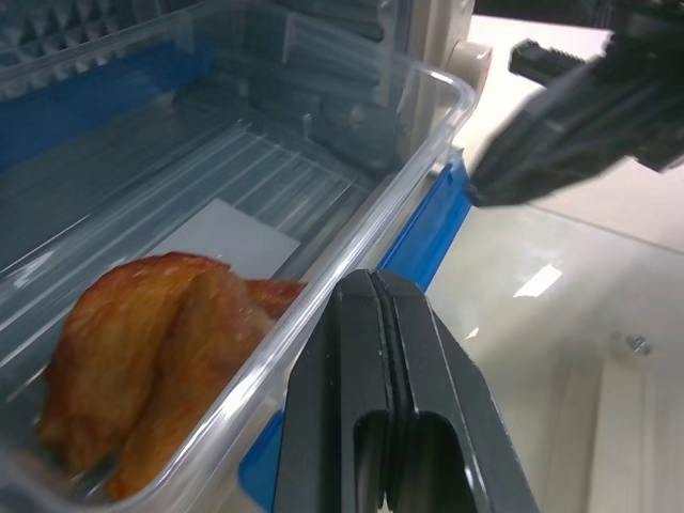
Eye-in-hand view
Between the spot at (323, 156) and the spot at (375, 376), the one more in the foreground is the spot at (375, 376).
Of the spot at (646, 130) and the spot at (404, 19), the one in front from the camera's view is the spot at (646, 130).
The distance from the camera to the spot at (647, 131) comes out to 4.9 inches.
